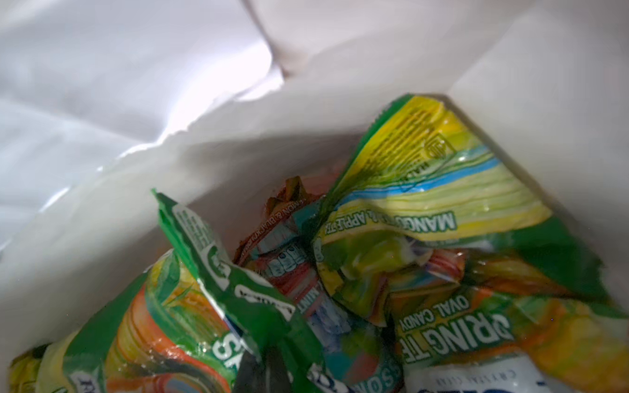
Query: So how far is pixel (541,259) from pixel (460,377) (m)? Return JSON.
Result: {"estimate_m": 0.060}
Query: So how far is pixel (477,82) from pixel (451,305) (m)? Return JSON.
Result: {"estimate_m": 0.087}
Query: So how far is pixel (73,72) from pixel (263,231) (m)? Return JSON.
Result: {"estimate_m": 0.162}
